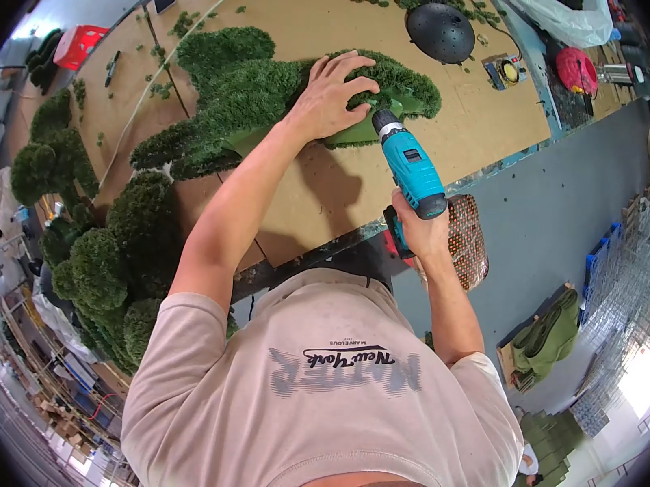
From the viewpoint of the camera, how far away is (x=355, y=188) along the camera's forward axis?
2.092 feet

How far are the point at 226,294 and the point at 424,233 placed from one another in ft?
0.87

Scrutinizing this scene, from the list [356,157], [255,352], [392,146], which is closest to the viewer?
[255,352]

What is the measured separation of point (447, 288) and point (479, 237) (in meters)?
0.75

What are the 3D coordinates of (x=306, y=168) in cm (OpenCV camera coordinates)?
(-4.7, -19.0, 61.2)

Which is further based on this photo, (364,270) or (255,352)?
(364,270)

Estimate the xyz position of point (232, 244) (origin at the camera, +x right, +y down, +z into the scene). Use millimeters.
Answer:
(-119, 1, 306)

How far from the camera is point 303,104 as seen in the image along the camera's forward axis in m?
0.33

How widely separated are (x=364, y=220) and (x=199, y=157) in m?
0.46

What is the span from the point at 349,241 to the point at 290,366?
488mm

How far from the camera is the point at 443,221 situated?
309 millimetres

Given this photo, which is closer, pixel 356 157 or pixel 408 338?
pixel 408 338

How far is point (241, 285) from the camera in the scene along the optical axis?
0.74 m

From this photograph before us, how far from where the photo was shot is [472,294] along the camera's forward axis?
5.992 feet

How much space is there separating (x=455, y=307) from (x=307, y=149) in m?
0.49

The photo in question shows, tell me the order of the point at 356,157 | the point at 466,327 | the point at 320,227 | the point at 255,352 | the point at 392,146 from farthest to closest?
the point at 320,227 > the point at 356,157 > the point at 466,327 > the point at 392,146 > the point at 255,352

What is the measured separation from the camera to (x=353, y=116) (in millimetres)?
338

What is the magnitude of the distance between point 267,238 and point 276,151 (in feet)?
1.24

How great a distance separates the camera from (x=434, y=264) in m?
0.32

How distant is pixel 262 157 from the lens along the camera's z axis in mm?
320

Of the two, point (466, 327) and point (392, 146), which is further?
point (466, 327)

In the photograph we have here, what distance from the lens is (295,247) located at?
69.2cm

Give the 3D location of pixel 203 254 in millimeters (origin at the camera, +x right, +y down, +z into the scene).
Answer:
(-151, 13, 285)
